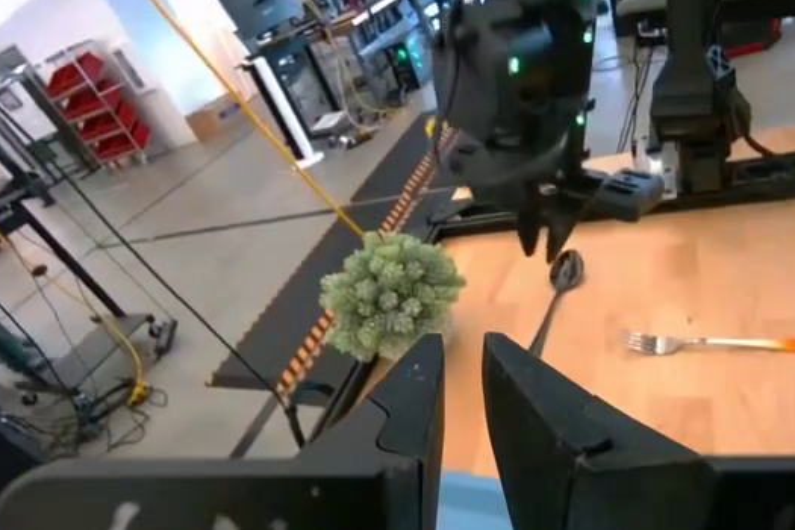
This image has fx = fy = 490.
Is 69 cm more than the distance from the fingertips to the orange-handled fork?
Yes
